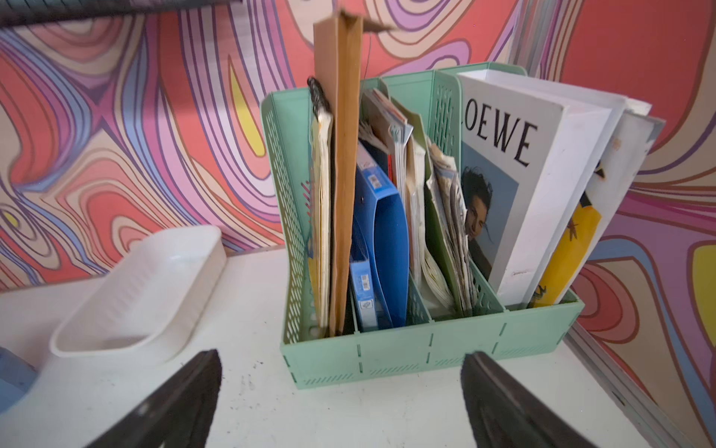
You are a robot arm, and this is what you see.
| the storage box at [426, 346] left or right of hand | Right |
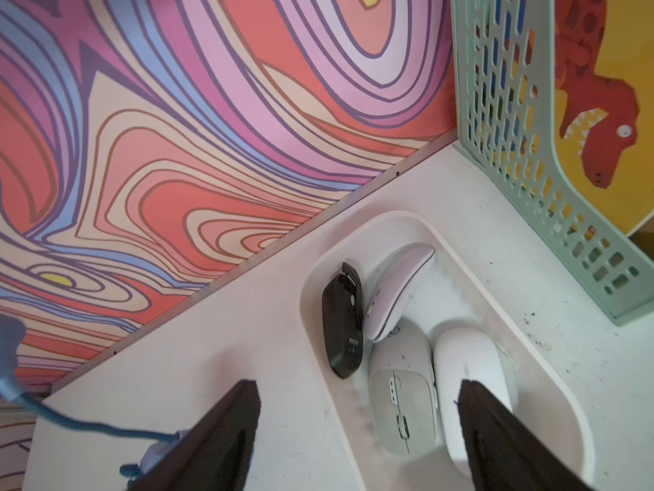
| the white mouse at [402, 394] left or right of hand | Right |
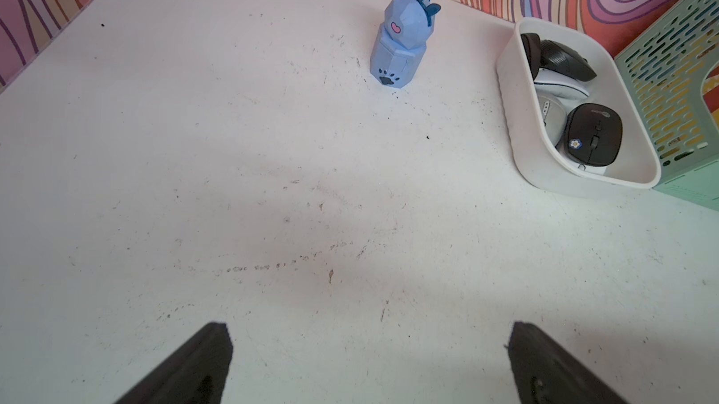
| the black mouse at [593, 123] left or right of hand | Right |
